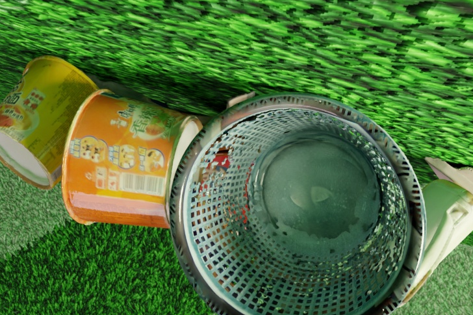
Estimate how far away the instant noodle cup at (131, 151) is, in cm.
64.1
